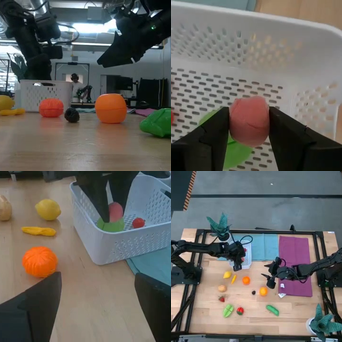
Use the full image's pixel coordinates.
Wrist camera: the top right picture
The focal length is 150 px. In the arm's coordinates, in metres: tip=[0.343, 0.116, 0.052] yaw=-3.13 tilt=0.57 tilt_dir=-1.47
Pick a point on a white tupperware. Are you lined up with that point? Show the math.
White tupperware: pixel (328, 71)
Where the gripper would land: (249, 113)
Gap right in the picture: about 0.058 m
Gap up in the picture: about 0.029 m
Picture right, in the arm's axes = (cos(yaw), sin(yaw)) = (cos(-3.13), sin(-3.13)) = (-1.000, -0.012)
Picture up, in the arm's axes = (-sin(yaw), cos(yaw)) = (0.012, -1.000)
Move = gap right * picture right + gap up * picture up = 0.058 * (-1.000, -0.012) + 0.029 * (0.012, -1.000) = (-0.058, -0.030) m
Target = tip + move = (0.343, 0.116) + (-0.058, -0.030) = (0.285, 0.086) m
Length of the move = sqrt((-0.058)^2 + (-0.030)^2) = 0.065 m
Lined up (within 0.02 m)? 0.065 >= 0.02, so no
